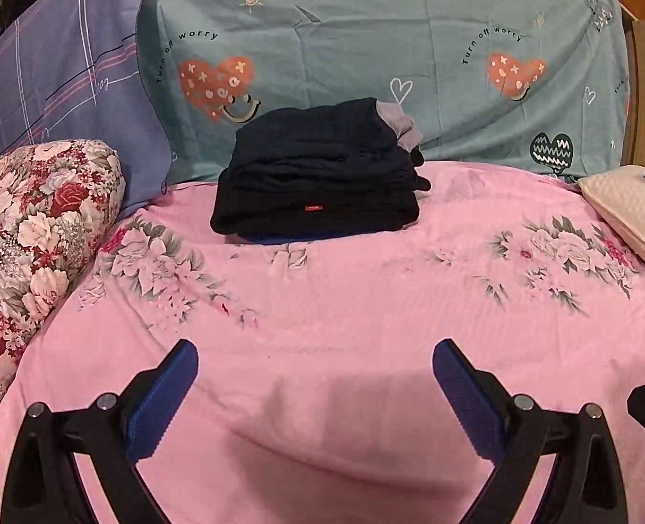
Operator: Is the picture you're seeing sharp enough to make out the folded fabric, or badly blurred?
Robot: Sharp enough
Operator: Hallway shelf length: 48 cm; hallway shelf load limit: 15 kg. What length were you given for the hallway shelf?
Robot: 48 cm
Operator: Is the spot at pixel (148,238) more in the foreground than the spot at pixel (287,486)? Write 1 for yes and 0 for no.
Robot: 0
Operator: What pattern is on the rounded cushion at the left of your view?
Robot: Red, pink and white flowers
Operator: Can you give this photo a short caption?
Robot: Folded dark clothes on a bed
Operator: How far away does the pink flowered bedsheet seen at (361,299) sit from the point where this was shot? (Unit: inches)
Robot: ~11.8 inches
